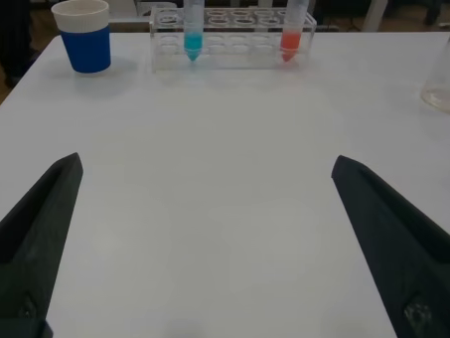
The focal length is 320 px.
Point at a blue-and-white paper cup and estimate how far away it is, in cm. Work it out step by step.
Position in the image: (82, 43)
Edges: (61, 37), (108, 36)
Size in pixels = √((108 − 61)² + (37 − 36)²) = 47 px
Physical size ≈ 6.3 cm
Depth = focal length × physical size ÷ size in pixels = 320 × 6.3 ÷ 47 = 42.9 cm
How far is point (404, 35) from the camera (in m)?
0.607
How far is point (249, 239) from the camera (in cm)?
26.9
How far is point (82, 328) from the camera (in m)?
0.217
